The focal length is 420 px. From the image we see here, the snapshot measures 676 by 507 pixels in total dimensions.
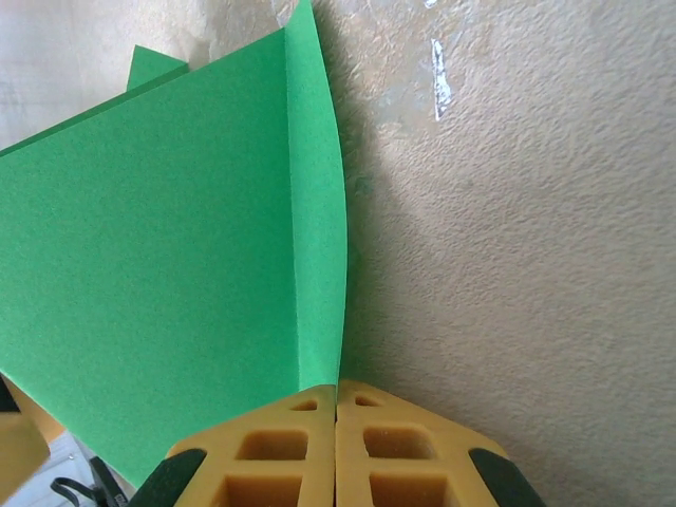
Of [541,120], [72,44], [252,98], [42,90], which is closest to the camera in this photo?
[541,120]

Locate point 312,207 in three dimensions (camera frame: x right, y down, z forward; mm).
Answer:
(-5, -10, 93)

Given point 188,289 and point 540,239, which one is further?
point 188,289

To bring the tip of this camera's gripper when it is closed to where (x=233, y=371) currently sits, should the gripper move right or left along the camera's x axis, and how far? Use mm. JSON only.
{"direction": "left", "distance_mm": 27}

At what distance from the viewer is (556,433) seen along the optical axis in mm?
70

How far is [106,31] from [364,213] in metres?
0.137

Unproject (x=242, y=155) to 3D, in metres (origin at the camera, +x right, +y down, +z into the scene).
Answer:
(-0.021, -0.022, 0.095)

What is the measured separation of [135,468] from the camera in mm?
105

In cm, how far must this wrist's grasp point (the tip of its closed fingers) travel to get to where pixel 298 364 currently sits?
1.9

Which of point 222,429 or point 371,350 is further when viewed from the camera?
point 371,350

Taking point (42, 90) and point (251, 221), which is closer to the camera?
point (251, 221)

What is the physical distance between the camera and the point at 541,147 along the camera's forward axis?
0.196ft

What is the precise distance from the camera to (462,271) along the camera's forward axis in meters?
0.074

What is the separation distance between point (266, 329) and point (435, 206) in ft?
0.176

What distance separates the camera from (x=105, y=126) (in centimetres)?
9.0

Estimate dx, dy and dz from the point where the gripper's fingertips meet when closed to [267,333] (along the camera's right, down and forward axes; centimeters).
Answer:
(-1.8, -1.3, 1.1)

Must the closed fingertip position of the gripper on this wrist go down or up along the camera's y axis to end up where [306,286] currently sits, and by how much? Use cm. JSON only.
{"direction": "up", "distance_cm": 2.5}

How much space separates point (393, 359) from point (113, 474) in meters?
0.463

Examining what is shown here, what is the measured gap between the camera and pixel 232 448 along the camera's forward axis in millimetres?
64

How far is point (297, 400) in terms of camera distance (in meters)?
0.081

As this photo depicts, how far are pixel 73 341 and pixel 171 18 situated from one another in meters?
0.093

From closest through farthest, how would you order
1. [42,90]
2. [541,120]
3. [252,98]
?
[541,120], [252,98], [42,90]

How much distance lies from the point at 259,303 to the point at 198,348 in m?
0.019

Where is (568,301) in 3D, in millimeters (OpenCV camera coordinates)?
(35, 8, 63)

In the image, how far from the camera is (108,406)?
10.1 cm

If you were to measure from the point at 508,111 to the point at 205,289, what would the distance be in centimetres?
7.5

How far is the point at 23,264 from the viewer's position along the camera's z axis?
9.1 cm
